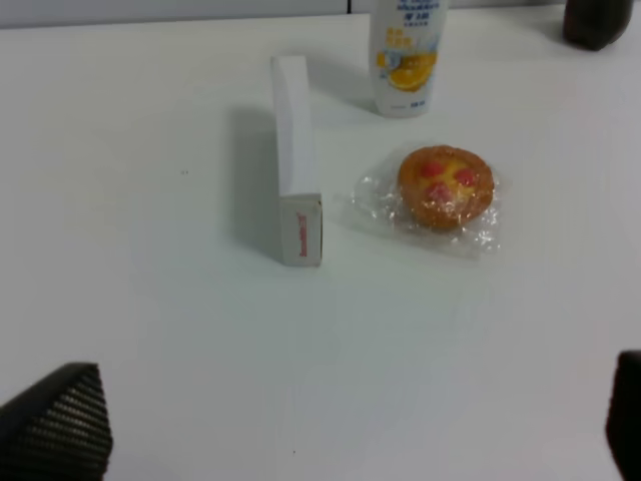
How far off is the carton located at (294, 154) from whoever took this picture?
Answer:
16.3 in
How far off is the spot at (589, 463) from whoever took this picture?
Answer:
13.7 in
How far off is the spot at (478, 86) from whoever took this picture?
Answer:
22.8 in
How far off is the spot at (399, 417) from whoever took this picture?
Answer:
14.4 in
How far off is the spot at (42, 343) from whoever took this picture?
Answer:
16.0 in
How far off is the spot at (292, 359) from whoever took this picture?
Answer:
15.5 in
